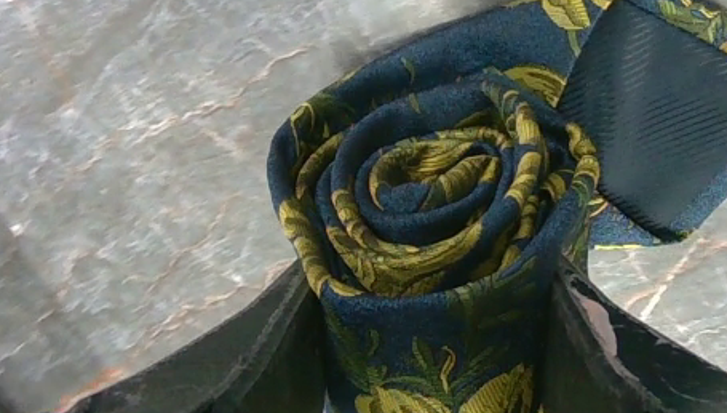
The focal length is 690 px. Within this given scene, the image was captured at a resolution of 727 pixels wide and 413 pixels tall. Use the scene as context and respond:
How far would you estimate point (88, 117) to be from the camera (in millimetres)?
215

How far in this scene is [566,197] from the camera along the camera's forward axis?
12.4 cm

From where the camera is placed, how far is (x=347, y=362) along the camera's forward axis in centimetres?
12.0

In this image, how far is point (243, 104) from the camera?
0.642 feet

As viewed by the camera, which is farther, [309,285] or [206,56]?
[206,56]

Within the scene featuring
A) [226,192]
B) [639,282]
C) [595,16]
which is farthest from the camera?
[226,192]

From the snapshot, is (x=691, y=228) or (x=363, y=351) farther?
(x=691, y=228)

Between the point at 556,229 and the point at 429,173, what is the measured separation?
3.1cm

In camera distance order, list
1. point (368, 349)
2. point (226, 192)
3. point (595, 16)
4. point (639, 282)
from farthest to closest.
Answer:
point (226, 192) > point (639, 282) > point (595, 16) > point (368, 349)

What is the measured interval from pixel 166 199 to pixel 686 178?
151 mm

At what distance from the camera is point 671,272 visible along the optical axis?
0.180m

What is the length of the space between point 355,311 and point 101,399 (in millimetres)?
42

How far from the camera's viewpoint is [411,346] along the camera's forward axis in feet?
0.370

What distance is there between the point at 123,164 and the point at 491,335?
0.146 metres

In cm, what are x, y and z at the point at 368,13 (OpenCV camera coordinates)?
(0.2, -4.8, 17.1)

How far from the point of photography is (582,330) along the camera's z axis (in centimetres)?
9.7

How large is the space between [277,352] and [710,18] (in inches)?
4.45

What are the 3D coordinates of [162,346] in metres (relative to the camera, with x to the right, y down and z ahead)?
(-0.070, 0.049, 0.256)

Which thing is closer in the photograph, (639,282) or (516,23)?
(516,23)

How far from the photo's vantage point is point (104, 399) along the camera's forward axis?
0.081 m

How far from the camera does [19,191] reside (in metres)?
0.239

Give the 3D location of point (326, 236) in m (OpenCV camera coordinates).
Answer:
(-0.007, 0.005, 0.133)

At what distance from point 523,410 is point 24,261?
197mm
